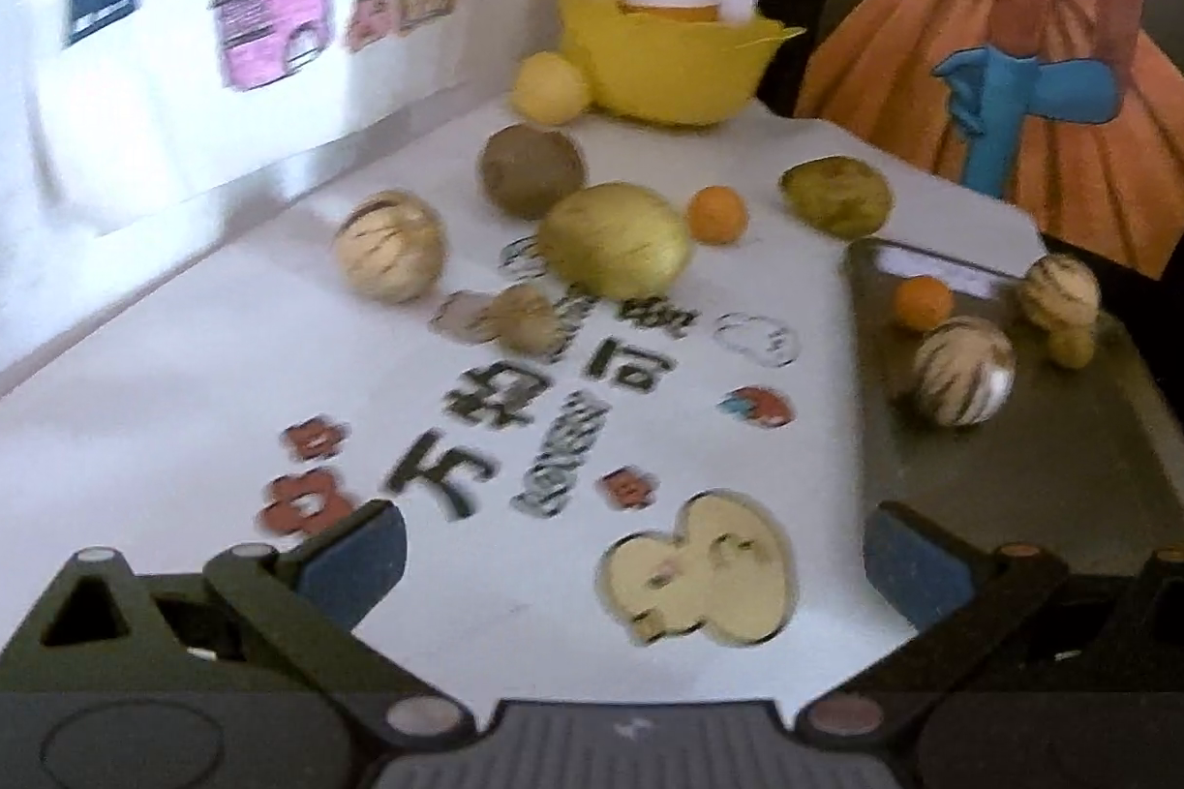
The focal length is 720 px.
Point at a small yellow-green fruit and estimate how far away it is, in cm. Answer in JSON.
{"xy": [840, 197], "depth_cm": 44.0}
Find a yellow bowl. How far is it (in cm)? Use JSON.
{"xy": [647, 66], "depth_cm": 52.2}
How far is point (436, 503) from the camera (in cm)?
21.7
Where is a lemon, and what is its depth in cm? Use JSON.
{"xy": [550, 92], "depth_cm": 51.1}
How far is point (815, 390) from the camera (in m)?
0.313
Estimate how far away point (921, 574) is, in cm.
11.1
